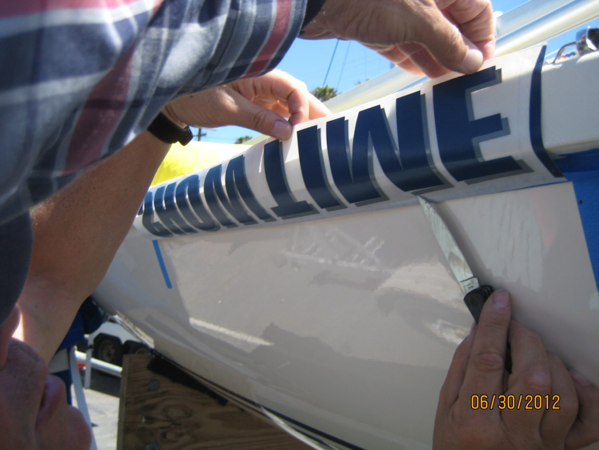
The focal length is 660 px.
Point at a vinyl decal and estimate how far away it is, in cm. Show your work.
Pixel: (374, 158)
Endpoints: (134, 221), (539, 113)
Size in the image = √((539 - 134)² + (221 - 113)²) = 419 px
True size ≈ 55.0 cm
Depth = focal length · true size / size in the image = 660 · 55.0 / 419 = 86.6 cm
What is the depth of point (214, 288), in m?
1.27
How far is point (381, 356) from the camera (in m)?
1.00
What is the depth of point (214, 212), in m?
1.14
